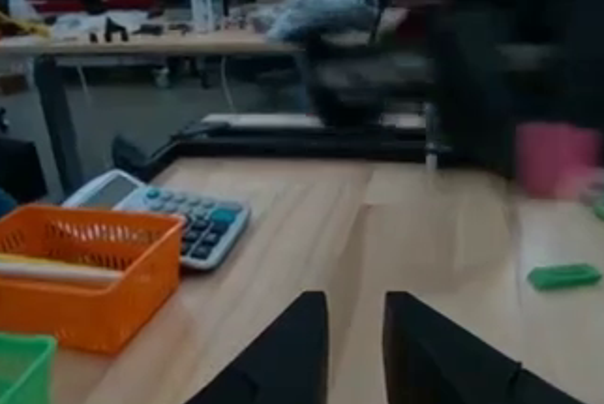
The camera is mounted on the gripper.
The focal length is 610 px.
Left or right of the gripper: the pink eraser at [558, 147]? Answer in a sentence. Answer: Relative to my fingers, the pink eraser at [558, 147] is on my right.
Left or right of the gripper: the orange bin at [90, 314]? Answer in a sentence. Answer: Relative to my fingers, the orange bin at [90, 314] is on my left.
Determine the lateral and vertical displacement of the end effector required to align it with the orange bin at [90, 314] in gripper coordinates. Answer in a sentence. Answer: The sideways and vertical offset from the gripper's axis to the orange bin at [90, 314] is 0.150 metres to the left and 0.133 metres down.
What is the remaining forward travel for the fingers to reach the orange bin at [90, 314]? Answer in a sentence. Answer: The fingertips would draw even with the orange bin at [90, 314] after a forward move of 0.245 metres.
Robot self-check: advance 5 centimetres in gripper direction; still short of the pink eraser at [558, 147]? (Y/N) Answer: Y
